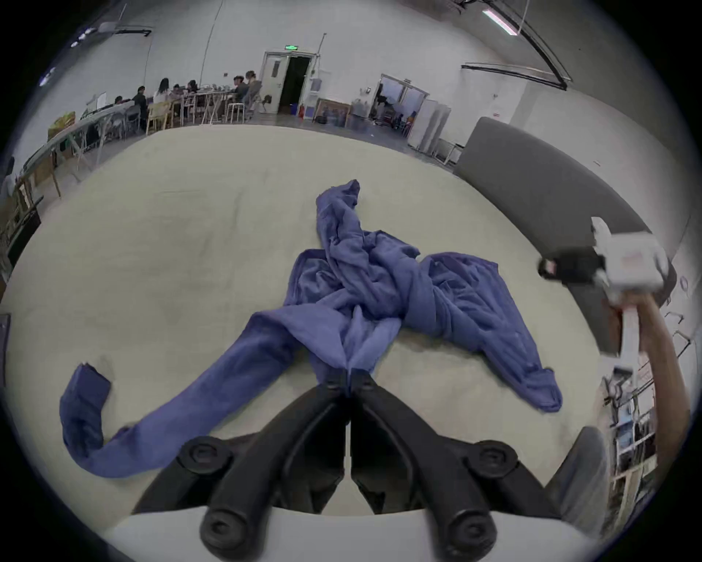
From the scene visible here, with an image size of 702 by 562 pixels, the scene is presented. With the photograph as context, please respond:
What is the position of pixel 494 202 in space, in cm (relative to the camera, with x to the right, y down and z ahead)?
(83.6, -46.4, 96.3)

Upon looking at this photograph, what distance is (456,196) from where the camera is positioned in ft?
2.441

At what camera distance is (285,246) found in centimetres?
26.5

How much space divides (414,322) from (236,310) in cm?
17.6

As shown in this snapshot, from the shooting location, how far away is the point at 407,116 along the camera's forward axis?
590.6 centimetres

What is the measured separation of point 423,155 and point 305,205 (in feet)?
21.895

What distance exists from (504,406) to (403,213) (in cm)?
41.2

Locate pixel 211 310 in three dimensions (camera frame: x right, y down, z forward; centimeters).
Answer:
(-13.9, 2.9, 17.7)

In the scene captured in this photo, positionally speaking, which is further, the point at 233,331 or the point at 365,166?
the point at 365,166

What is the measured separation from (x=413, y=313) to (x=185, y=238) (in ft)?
0.988

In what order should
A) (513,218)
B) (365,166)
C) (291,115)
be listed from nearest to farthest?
(365,166) < (513,218) < (291,115)

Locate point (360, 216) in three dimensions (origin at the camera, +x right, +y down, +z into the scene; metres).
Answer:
(0.018, -0.120, 0.371)

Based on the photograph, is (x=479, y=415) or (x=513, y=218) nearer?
(x=479, y=415)

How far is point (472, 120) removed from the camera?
537.2 centimetres

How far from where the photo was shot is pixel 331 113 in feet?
15.436

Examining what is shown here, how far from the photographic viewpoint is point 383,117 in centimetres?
601.8

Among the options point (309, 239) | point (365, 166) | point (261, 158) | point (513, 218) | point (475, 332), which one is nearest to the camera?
point (475, 332)

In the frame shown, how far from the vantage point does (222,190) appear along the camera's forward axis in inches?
12.54

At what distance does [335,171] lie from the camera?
20.05 inches

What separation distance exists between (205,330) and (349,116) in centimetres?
670.9

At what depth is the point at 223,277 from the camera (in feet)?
0.672

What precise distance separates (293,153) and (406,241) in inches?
18.40
